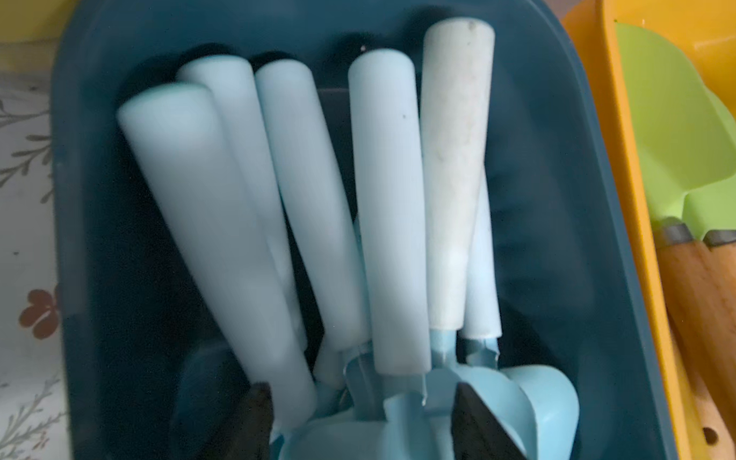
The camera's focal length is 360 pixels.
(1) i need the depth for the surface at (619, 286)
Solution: Around 5.2 inches
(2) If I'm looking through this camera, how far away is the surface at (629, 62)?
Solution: Around 6.6 inches
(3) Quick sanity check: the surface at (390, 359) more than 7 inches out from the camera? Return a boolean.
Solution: False
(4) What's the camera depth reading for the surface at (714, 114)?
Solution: Around 6.2 inches
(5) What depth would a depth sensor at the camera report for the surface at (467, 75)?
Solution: Around 4.7 inches
